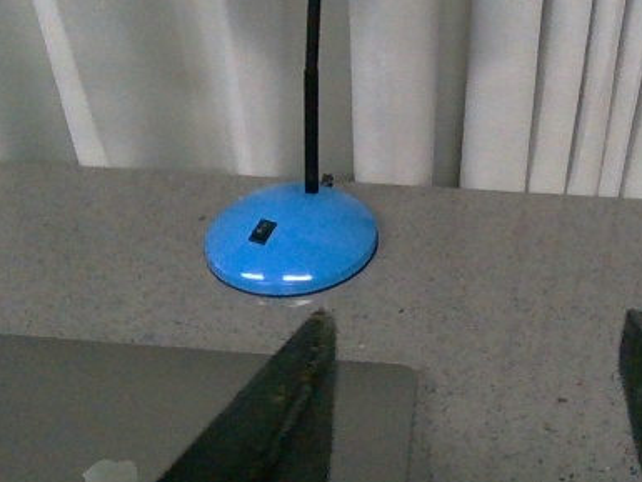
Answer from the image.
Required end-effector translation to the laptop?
23.1 cm left; 24.5 cm down; 16.9 cm forward.
